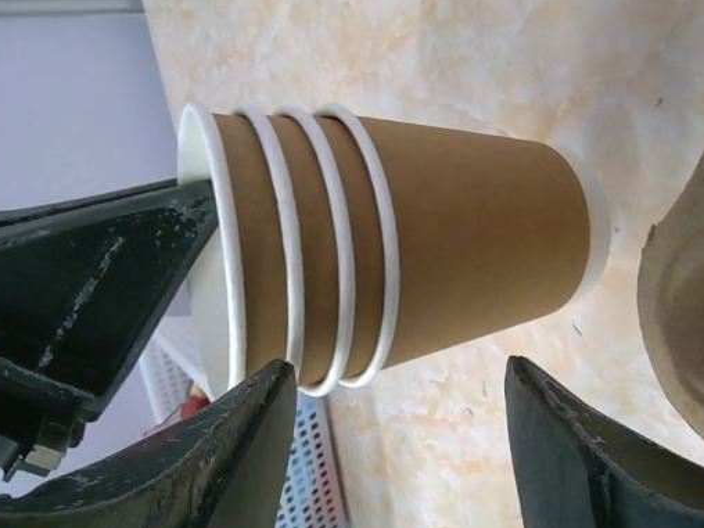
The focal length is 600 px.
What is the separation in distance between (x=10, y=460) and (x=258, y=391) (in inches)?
4.37

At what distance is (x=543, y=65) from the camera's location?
0.255 m

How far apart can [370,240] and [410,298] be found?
0.069 ft

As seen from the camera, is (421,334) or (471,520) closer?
(421,334)

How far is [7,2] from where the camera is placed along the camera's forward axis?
0.701m

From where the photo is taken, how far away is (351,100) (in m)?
0.396

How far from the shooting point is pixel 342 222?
155 millimetres

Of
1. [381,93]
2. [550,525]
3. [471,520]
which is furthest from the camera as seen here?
[471,520]

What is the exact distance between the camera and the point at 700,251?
0.441 ft

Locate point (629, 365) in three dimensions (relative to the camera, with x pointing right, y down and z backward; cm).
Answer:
(12.4, 4.5, -25.3)

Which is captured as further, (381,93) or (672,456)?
(381,93)

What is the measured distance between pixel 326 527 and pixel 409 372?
0.792 feet

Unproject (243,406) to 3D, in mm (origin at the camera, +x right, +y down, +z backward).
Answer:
(-19, 26, -109)

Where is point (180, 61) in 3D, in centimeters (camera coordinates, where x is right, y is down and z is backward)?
(-18.0, -21.5, -66.8)

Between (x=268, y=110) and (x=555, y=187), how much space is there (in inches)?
13.90

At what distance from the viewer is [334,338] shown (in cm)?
16.1

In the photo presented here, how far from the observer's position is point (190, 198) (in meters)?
0.206

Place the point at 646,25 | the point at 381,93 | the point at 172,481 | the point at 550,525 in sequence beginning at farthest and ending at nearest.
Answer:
the point at 381,93 → the point at 646,25 → the point at 550,525 → the point at 172,481

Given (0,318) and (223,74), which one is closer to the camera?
(0,318)

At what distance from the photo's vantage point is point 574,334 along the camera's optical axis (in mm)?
278

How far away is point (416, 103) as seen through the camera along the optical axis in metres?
0.338

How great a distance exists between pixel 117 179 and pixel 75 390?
0.632m

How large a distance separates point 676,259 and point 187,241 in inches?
5.99
